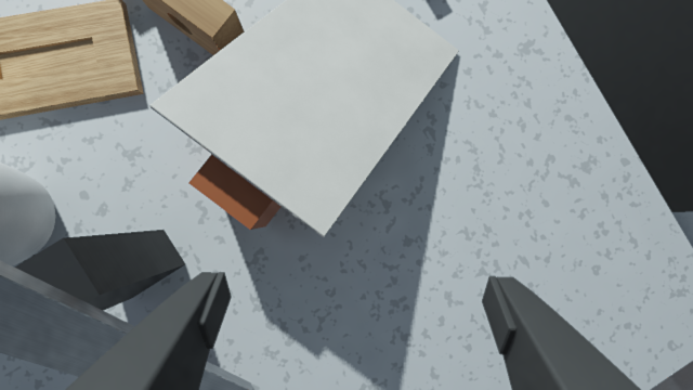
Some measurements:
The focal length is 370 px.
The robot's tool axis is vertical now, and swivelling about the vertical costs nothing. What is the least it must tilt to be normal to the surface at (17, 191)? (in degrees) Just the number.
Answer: 85
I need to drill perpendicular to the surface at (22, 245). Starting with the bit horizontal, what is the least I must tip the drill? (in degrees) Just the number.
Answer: 7
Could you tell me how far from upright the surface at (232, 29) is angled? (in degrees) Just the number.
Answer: 0
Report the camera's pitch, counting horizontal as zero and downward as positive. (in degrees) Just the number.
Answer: 85
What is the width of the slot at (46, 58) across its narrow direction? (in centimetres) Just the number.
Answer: 2.5
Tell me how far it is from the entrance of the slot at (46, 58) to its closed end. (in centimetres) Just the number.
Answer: 0.4
